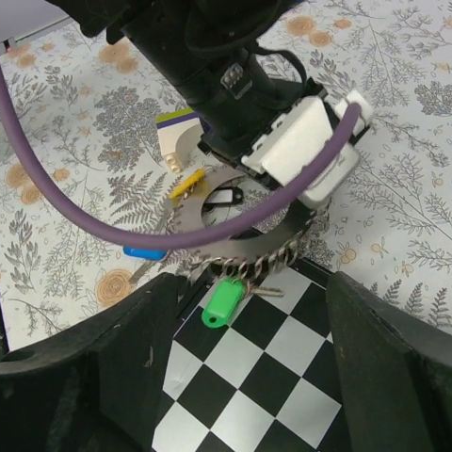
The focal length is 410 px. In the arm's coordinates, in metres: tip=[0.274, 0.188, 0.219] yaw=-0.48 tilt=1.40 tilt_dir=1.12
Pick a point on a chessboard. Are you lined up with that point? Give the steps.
Chessboard: pixel (250, 399)
Spot straight below the gripper: (292, 377)
Error right in the image ≈ -0.032 m
Error up in the image ≈ -0.016 m
Image right, in the arm's axes = (cos(yaw), sin(yaw)) = (cos(-0.48), sin(-0.48)) = (0.887, -0.462)
Image up, in the arm's axes = (-sin(yaw), cos(yaw)) = (0.462, 0.887)
Move = error right · image right + error up · image up = -0.032 · (0.887, -0.462) + (-0.016) · (0.462, 0.887) = (-0.036, 0.001) m
New position = tip + move = (0.274, 0.188) + (-0.036, 0.001) = (0.238, 0.189) m
Length of the move = √((-0.036)² + 0.001²) = 0.036 m
Lined up (within 0.02 m)? 0.036 ≥ 0.02, so no
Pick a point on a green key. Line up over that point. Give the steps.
Green key: pixel (231, 289)
Spot straight below the gripper: (292, 377)
Error right in the image ≈ -0.045 m
Error up in the image ≈ 0.068 m
Image right, in the arm's axes = (cos(yaw), sin(yaw)) = (cos(-0.48), sin(-0.48)) = (0.887, -0.462)
Image up, in the arm's axes = (-sin(yaw), cos(yaw)) = (0.462, 0.887)
Move = error right · image right + error up · image up = -0.045 · (0.887, -0.462) + 0.068 · (0.462, 0.887) = (-0.008, 0.081) m
New position = tip + move = (0.274, 0.188) + (-0.008, 0.081) = (0.266, 0.269) m
Length of the move = √((-0.008)² + 0.081²) = 0.081 m
Lined up to begin with (within 0.02 m)? 0.081 ≥ 0.02, so no
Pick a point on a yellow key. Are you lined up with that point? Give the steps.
Yellow key: pixel (198, 176)
Spot straight below the gripper: (292, 377)
Error right in the image ≈ -0.087 m
Error up in the image ≈ 0.200 m
Image right, in the arm's axes = (cos(yaw), sin(yaw)) = (cos(-0.48), sin(-0.48)) = (0.887, -0.462)
Image up, in the arm's axes = (-sin(yaw), cos(yaw)) = (0.462, 0.887)
Move = error right · image right + error up · image up = -0.087 · (0.887, -0.462) + 0.200 · (0.462, 0.887) = (0.015, 0.218) m
New position = tip + move = (0.274, 0.188) + (0.015, 0.218) = (0.289, 0.406) m
Length of the move = √(0.015² + 0.218²) = 0.219 m
Lined up (within 0.02 m)? 0.219 ≥ 0.02, so no
